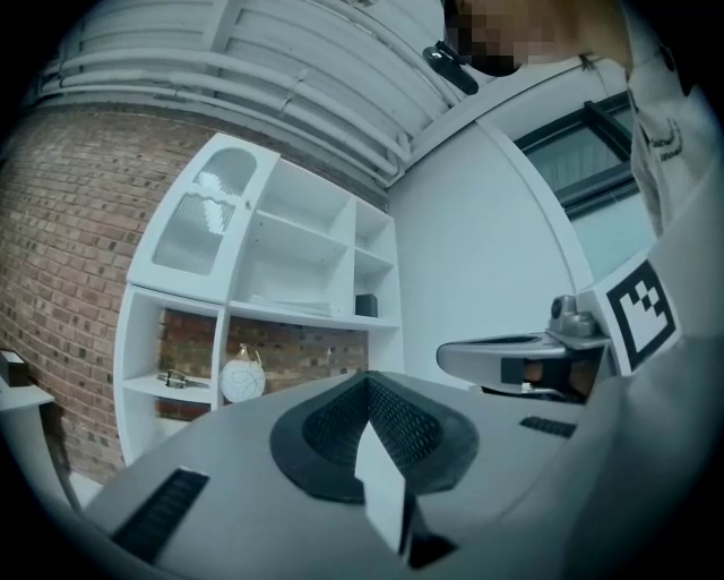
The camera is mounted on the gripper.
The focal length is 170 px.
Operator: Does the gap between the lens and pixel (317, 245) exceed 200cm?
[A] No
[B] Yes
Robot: [A]
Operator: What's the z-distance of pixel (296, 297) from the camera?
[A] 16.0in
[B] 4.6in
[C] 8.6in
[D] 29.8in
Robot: [D]
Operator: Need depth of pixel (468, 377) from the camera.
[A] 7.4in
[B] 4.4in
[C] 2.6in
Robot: [B]
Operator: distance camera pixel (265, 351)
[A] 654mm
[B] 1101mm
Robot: [A]
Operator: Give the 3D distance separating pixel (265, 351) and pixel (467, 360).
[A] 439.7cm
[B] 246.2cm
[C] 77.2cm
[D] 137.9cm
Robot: [C]
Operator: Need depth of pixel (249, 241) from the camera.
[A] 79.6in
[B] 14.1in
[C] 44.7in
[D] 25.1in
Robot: [D]
